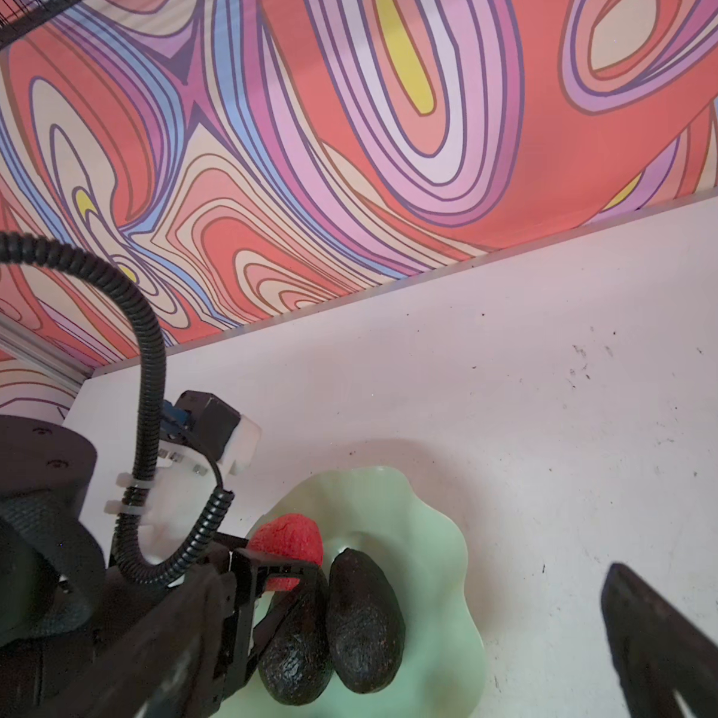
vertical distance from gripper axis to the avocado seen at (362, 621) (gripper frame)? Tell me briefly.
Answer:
About 8.1 inches down.
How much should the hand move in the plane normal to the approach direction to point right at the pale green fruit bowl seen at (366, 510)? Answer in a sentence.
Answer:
Shift 1.3 inches left and 7.4 inches down.
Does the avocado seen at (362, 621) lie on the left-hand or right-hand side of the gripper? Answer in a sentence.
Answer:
I'm going with left.
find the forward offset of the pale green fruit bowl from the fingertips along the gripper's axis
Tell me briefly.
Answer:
8.0 inches or so.
